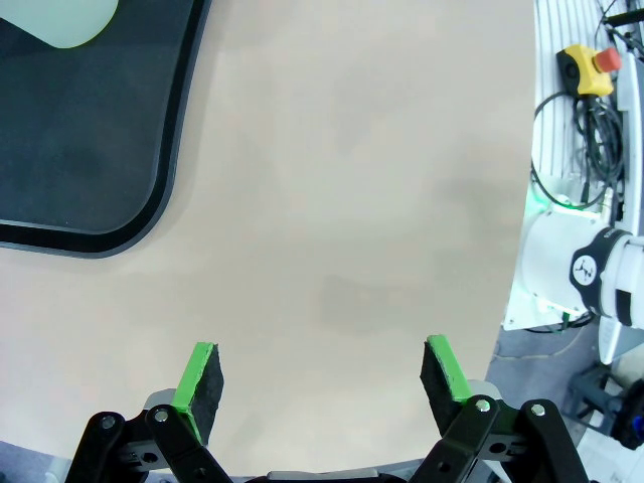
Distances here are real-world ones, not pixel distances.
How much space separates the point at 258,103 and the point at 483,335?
0.285 meters

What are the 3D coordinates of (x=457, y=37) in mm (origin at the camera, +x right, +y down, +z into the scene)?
(116, -178, 259)

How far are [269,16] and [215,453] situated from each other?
1.146 feet

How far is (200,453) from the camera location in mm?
75

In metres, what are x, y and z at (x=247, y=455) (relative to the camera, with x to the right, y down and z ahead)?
(-0.065, 0.182, 0.280)

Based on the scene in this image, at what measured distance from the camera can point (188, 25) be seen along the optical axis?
204mm

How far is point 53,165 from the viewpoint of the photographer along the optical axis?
0.648 feet

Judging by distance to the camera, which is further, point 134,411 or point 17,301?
point 134,411

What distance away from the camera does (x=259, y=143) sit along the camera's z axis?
0.776 feet

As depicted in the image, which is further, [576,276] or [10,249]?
[576,276]

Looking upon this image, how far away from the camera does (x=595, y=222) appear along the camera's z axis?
0.392 metres

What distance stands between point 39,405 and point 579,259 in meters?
0.599

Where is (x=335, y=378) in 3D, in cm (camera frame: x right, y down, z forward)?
(1.2, 10.8, 28.6)

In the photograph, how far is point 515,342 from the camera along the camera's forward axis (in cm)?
132.2

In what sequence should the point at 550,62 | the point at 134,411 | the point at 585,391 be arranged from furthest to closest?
the point at 585,391 > the point at 550,62 > the point at 134,411

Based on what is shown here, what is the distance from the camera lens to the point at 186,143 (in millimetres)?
224

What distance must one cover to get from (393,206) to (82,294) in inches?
9.47

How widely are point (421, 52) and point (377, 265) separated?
0.568 feet

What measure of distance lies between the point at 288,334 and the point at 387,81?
0.673 ft

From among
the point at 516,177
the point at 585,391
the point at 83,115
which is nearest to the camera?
the point at 83,115

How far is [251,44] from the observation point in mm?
221

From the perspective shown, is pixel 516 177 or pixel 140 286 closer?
pixel 140 286

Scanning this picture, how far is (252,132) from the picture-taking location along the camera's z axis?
0.234m
